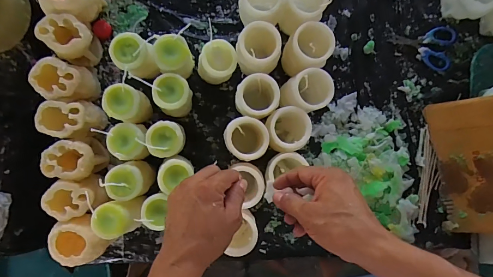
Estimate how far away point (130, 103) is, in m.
0.457
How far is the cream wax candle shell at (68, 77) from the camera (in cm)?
51.5
